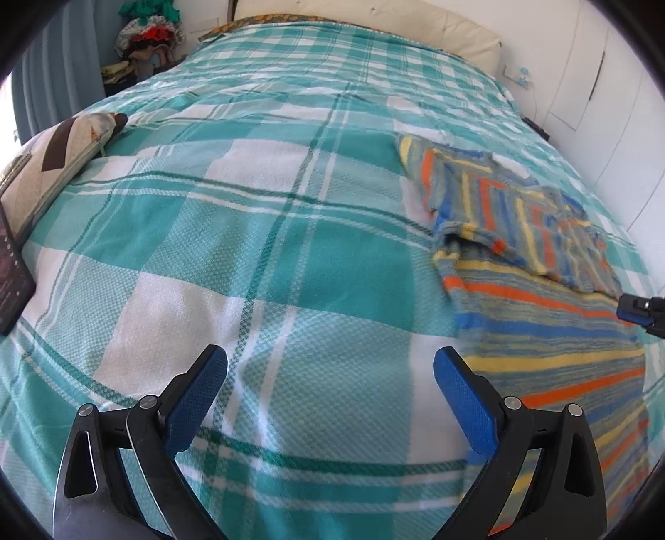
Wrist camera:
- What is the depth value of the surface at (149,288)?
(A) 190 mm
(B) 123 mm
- B
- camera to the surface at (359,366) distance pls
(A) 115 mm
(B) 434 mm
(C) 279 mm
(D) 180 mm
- A
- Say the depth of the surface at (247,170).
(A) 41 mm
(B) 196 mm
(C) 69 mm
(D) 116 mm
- B
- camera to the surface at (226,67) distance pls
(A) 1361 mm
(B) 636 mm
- B
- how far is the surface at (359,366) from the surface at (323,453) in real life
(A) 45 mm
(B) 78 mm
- A
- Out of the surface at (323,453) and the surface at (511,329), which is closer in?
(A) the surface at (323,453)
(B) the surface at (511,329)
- A
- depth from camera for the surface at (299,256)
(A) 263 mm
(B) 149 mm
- B
